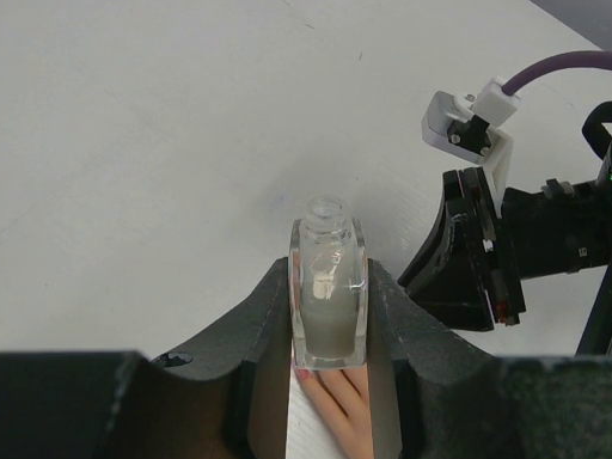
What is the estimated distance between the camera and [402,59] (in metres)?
0.531

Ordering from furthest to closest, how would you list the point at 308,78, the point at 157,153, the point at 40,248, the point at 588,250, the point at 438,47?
1. the point at 438,47
2. the point at 308,78
3. the point at 157,153
4. the point at 40,248
5. the point at 588,250

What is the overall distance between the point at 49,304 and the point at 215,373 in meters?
0.342

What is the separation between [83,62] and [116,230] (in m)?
0.179

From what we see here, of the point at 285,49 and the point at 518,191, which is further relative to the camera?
the point at 285,49

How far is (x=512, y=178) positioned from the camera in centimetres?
48.8

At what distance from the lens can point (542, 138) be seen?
1.710ft

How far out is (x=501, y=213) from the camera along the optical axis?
279mm

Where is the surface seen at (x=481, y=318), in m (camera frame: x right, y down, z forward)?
(0.122, 0.062, 0.320)

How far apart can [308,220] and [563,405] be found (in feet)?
0.329

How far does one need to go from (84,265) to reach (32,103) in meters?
0.163

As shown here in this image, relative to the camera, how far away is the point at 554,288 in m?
0.442

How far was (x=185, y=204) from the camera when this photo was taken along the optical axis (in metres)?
0.408

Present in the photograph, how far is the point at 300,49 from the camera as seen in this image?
1.665 feet

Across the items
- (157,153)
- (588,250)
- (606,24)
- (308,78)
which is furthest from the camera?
(606,24)

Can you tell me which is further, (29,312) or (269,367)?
(29,312)

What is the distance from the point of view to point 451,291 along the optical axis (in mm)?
318

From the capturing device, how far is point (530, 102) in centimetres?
54.2

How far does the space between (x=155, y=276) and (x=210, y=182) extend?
0.316 ft

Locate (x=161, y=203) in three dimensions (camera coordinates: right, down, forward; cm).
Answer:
(-12.1, -2.2, 40.5)

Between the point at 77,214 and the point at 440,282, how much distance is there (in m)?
0.289

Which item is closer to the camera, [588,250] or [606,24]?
[588,250]

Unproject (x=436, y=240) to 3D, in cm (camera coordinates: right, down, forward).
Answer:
(9.5, 0.8, 33.6)
